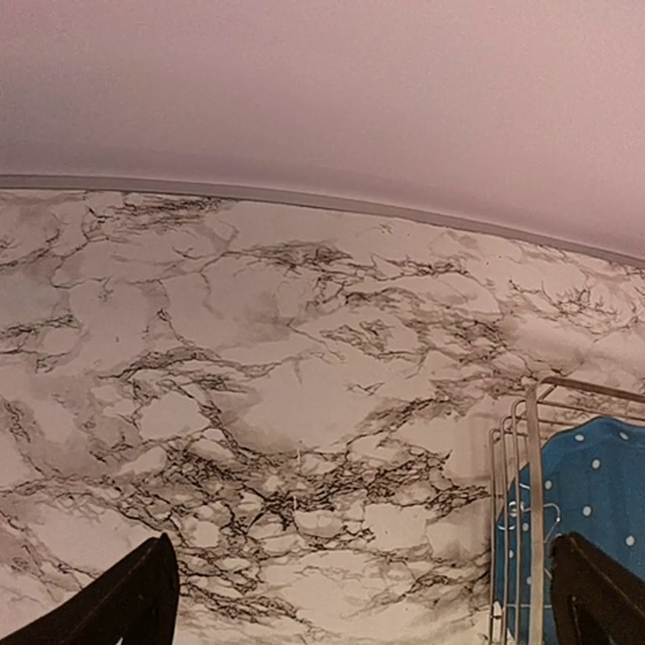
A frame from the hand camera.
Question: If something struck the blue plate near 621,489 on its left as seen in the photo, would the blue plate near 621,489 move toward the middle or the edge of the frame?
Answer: the edge

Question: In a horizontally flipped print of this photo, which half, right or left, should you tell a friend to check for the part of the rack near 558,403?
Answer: left

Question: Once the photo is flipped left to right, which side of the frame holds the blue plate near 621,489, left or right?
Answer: left

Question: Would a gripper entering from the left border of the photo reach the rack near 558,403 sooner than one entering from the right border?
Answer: no

